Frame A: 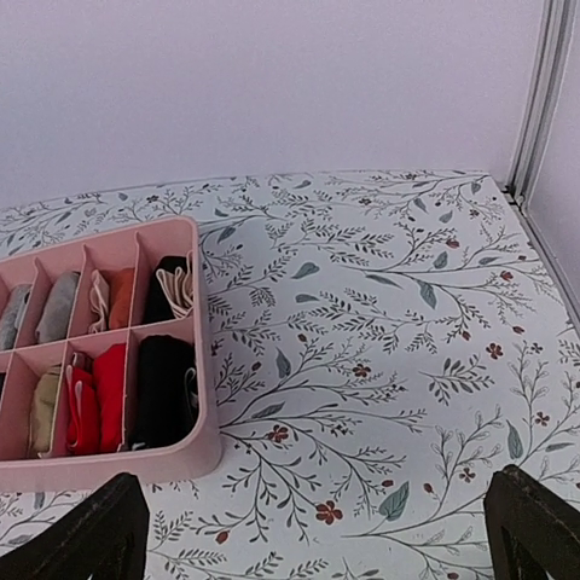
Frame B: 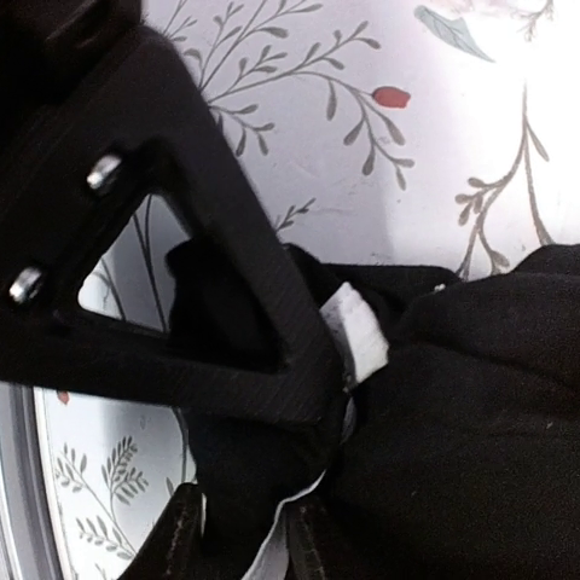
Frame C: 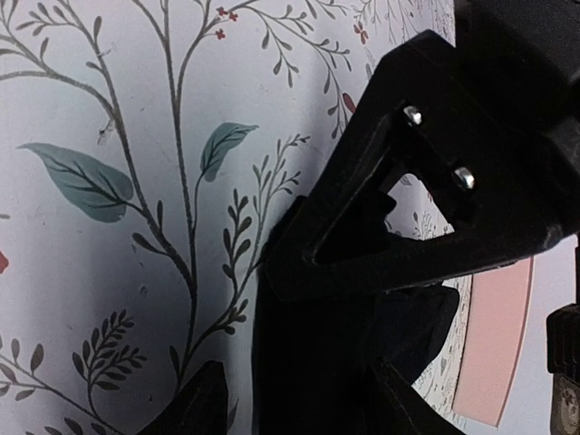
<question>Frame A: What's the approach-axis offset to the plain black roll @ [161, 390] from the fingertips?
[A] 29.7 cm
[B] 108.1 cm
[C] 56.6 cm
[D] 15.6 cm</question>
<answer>[D]</answer>
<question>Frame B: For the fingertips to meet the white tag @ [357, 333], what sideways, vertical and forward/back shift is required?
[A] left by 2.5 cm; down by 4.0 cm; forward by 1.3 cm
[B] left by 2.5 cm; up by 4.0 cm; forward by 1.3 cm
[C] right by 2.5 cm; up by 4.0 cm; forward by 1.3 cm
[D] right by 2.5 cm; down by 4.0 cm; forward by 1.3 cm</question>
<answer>[C]</answer>
